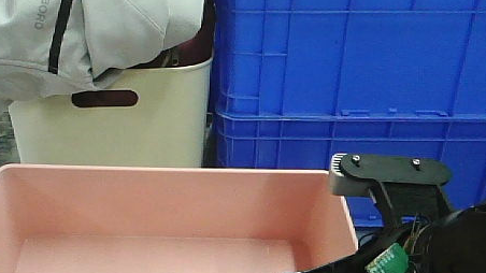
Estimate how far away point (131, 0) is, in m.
0.500
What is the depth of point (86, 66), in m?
0.503
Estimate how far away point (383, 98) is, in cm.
64.0
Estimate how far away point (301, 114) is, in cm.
64.2
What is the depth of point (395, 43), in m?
0.612
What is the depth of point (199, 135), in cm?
66.8
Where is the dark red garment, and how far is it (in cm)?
(199, 51), 63.8 cm
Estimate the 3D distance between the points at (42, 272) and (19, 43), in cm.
22.5
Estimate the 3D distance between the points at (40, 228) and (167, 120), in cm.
19.2
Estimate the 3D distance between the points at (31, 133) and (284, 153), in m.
0.312
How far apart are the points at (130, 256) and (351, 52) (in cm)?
33.9
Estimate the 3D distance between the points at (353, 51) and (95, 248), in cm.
36.5
